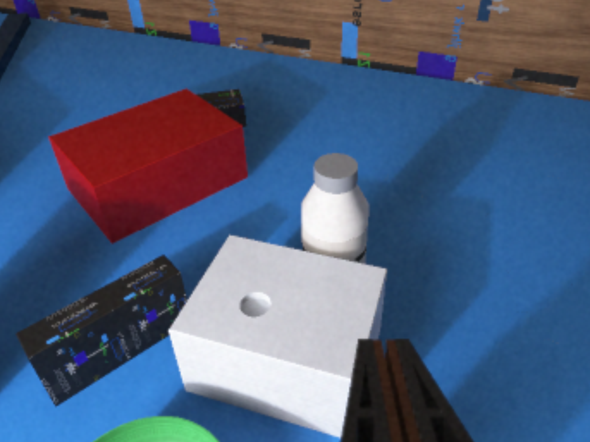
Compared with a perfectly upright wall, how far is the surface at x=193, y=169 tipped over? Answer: 0 deg
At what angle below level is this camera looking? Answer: 42 deg
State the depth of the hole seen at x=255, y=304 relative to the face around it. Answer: 6 millimetres
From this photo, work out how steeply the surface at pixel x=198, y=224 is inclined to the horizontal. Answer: 0 deg
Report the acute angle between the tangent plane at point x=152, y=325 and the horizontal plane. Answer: 90 deg
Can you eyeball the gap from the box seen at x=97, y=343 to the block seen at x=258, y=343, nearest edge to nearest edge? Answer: 23 millimetres
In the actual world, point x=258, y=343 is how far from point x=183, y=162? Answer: 223 millimetres
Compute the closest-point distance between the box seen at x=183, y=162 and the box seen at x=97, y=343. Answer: 97 millimetres
